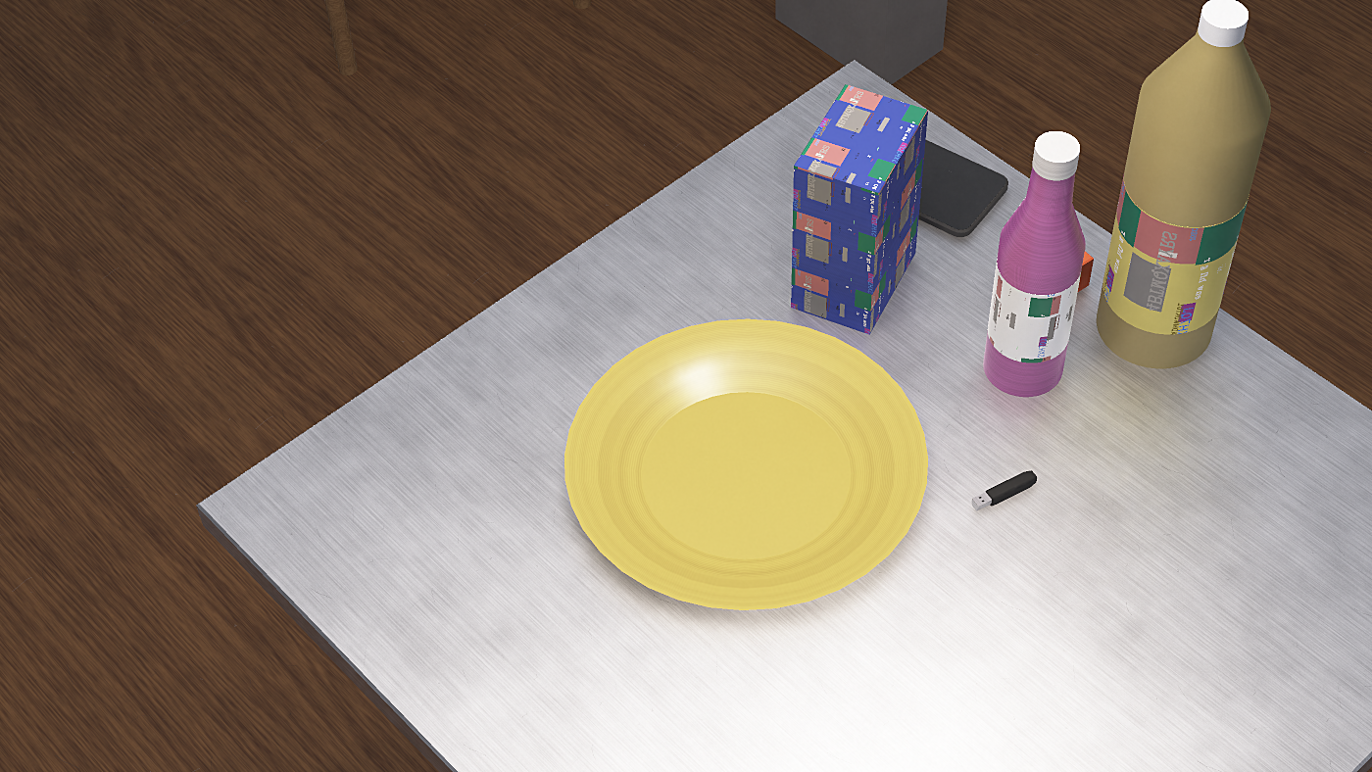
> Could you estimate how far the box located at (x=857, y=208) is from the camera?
Roughly 4.9 ft.
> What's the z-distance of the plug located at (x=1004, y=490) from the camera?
4.9 ft or so.
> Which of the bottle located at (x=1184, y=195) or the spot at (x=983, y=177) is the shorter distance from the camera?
the bottle located at (x=1184, y=195)
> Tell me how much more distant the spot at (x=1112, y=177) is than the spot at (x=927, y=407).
4.7 ft farther.
